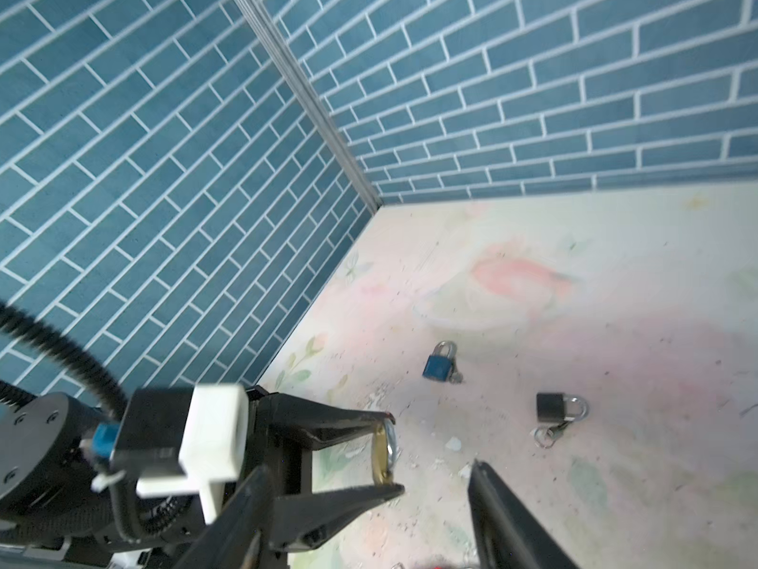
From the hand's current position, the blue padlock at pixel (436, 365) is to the right.
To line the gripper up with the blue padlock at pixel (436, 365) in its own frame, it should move 11.2 cm to the right and 22.4 cm down.
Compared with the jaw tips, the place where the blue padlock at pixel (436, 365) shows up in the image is higher.
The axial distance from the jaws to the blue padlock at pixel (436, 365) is 33.4 cm.
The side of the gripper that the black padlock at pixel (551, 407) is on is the right.
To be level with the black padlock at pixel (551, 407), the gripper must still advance 21.8 cm.
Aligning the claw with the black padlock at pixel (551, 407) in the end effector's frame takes 22.0 cm to the right and 19.0 cm down.
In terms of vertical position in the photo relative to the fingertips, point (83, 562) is further down.
